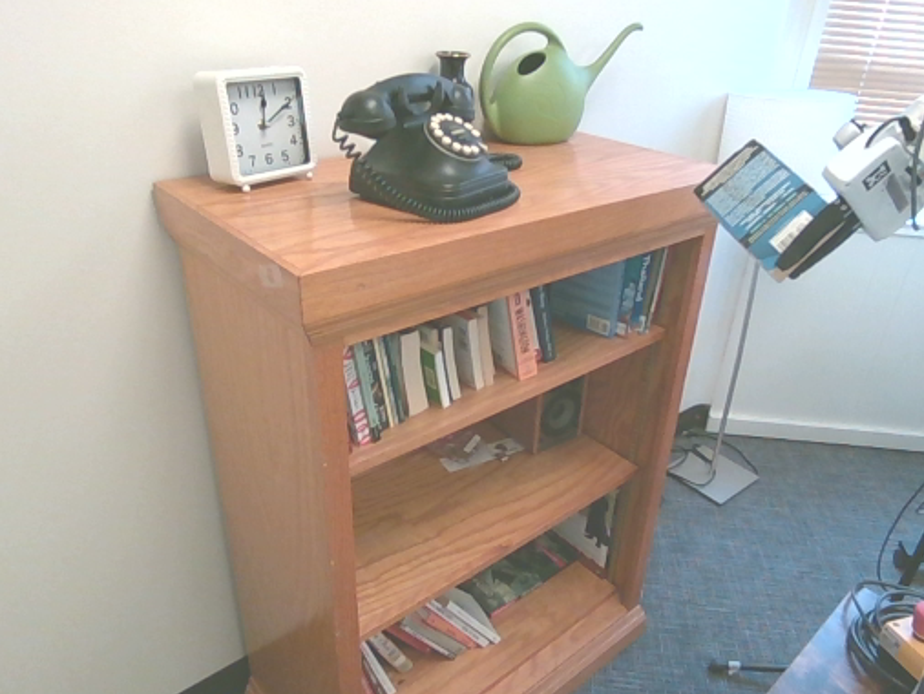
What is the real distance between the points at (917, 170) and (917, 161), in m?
0.011
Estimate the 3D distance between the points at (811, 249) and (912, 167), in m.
0.132
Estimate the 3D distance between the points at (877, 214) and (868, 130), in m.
0.126
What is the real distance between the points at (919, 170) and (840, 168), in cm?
10.8
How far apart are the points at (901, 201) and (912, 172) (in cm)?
6.9
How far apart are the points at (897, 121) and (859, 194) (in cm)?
8.2
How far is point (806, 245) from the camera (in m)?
0.873
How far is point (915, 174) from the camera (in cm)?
81.8
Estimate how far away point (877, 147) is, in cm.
77.1
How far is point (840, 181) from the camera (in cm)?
78.9
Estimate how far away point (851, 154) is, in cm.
78.3
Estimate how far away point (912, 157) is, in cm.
81.3
